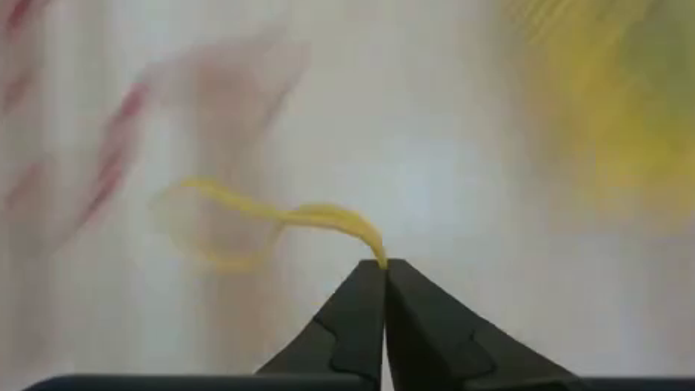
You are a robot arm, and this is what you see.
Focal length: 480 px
the surface at 122,88 distance from viewpoint: 8.8 inches
the surface at 632,22 distance from lens: 10.6 inches
distance camera to the surface at 100,316: 8.1 inches
the surface at 126,119 distance from lens: 8.7 inches
the surface at 254,162 range from camera: 9.0 inches
